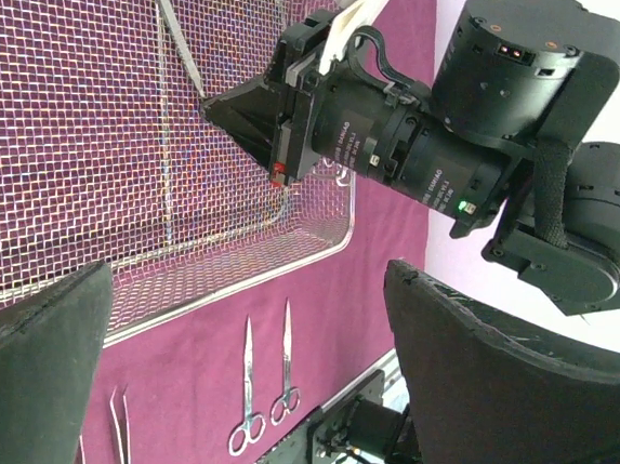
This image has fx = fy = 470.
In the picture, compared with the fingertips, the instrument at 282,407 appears lower.
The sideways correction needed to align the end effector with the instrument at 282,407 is 0.04 m to the right.
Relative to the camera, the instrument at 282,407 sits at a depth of 0.50 m.
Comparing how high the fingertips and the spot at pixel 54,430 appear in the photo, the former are higher.
